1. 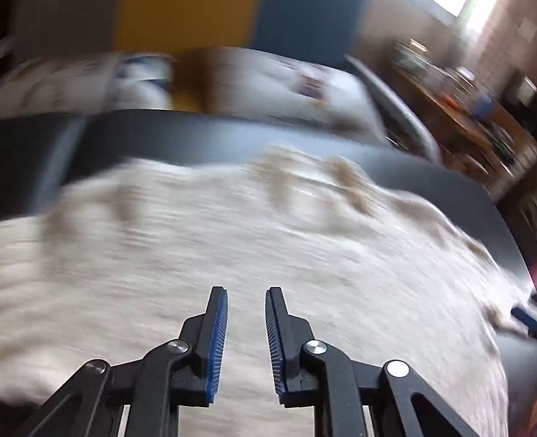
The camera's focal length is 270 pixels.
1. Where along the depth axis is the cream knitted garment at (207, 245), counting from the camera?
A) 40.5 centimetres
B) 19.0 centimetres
B) 19.0 centimetres
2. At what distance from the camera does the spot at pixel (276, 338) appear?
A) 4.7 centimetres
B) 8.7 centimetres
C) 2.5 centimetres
B) 8.7 centimetres
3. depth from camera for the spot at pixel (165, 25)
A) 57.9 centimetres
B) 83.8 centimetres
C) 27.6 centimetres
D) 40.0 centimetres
A) 57.9 centimetres
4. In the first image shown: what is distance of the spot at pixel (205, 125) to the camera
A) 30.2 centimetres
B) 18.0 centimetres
A) 30.2 centimetres
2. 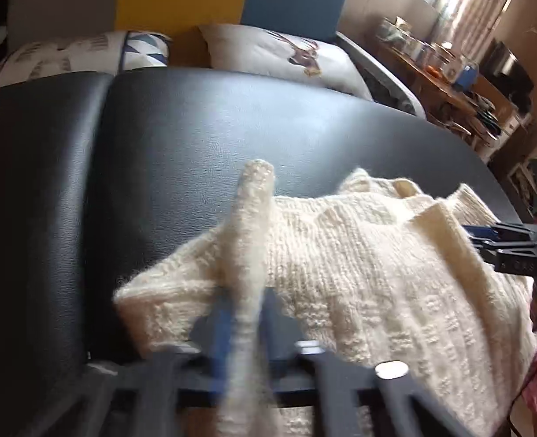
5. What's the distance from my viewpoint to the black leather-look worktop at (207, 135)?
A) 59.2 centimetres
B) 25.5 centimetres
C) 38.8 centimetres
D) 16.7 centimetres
B) 25.5 centimetres
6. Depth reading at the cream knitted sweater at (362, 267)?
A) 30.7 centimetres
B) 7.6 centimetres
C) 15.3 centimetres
C) 15.3 centimetres
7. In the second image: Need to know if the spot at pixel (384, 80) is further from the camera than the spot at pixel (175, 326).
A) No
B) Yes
B) Yes
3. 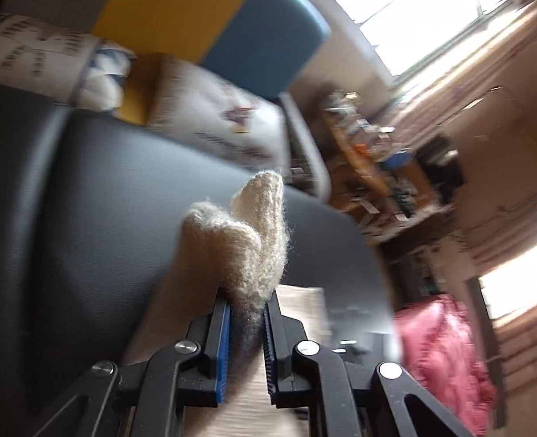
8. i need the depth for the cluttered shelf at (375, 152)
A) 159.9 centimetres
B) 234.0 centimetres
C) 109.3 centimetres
A) 159.9 centimetres
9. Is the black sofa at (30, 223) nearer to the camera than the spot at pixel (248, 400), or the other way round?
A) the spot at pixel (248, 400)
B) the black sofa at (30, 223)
B) the black sofa at (30, 223)
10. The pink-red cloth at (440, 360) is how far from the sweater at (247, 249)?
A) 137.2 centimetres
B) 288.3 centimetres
A) 137.2 centimetres
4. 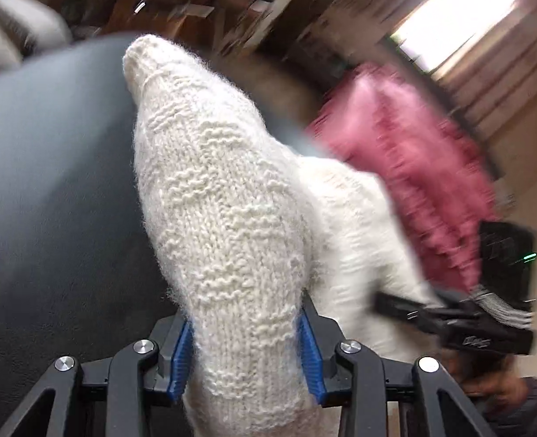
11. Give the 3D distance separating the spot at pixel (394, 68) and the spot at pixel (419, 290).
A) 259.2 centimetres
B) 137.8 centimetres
A) 259.2 centimetres
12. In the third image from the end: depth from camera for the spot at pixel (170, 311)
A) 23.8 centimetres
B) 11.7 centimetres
B) 11.7 centimetres
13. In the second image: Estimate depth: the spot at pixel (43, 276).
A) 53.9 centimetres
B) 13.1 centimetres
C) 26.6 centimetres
B) 13.1 centimetres
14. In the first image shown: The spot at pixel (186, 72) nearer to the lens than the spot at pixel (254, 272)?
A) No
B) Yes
A) No
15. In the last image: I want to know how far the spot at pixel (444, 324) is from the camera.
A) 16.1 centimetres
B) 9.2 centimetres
A) 16.1 centimetres
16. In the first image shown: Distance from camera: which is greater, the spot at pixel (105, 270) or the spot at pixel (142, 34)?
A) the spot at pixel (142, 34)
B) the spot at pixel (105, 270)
A) the spot at pixel (142, 34)
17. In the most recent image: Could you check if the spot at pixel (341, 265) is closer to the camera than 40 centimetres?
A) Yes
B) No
A) Yes
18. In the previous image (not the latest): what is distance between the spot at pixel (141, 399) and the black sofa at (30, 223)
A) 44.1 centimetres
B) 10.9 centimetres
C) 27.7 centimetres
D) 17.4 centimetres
C) 27.7 centimetres
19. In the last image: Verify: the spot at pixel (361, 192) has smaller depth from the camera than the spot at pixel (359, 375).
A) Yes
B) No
B) No
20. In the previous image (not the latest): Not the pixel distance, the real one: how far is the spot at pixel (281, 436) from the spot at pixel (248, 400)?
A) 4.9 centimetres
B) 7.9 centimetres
B) 7.9 centimetres
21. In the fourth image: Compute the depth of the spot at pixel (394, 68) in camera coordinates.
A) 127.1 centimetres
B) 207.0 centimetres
B) 207.0 centimetres
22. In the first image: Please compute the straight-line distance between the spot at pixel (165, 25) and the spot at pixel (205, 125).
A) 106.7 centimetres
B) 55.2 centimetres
B) 55.2 centimetres
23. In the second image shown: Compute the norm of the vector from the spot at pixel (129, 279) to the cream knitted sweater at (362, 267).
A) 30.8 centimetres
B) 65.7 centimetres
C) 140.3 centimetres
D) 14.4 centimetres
D) 14.4 centimetres
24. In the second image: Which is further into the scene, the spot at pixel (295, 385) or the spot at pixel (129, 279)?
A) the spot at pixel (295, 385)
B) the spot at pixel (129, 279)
B) the spot at pixel (129, 279)
